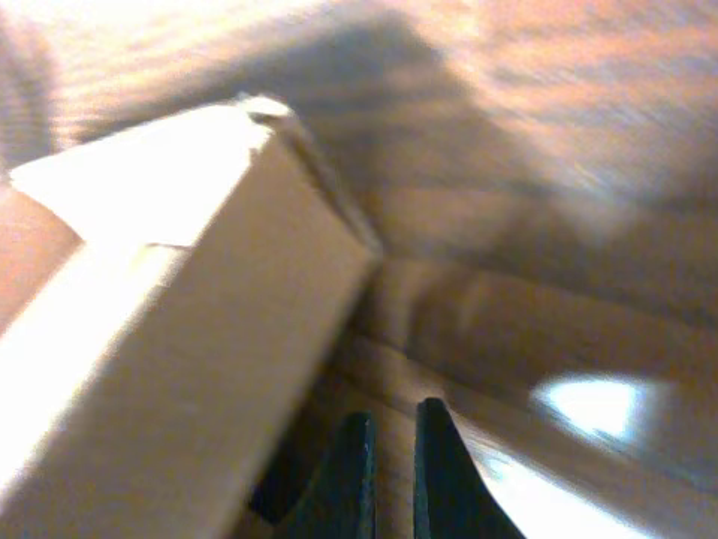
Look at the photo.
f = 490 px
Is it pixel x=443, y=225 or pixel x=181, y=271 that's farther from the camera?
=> pixel x=443, y=225
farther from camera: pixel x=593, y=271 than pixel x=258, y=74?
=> no
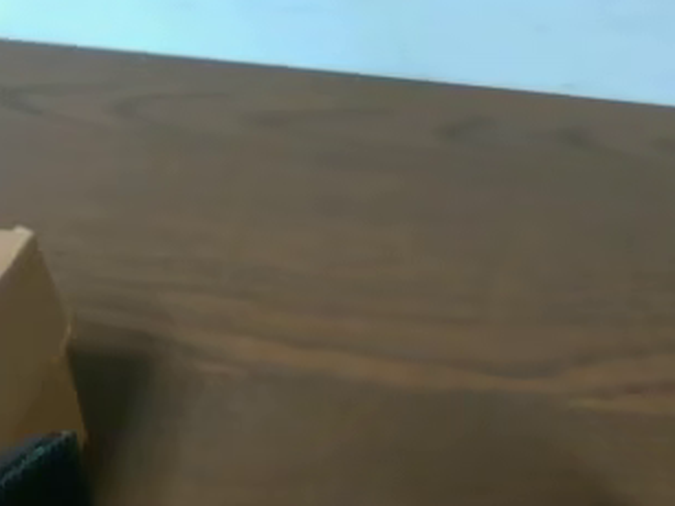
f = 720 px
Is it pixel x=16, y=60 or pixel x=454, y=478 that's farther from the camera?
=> pixel x=16, y=60
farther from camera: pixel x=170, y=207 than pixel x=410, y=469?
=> yes
